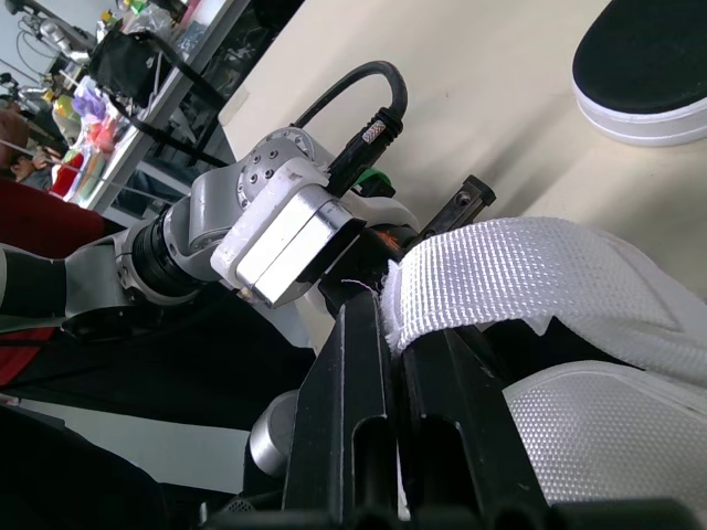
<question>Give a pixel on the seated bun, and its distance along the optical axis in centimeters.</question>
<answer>no seated bun in this image</answer>
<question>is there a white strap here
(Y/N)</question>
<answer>Y</answer>
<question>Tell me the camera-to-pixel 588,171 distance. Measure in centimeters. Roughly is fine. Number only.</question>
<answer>21</answer>
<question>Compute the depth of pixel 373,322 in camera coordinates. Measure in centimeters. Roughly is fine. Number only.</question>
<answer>8</answer>
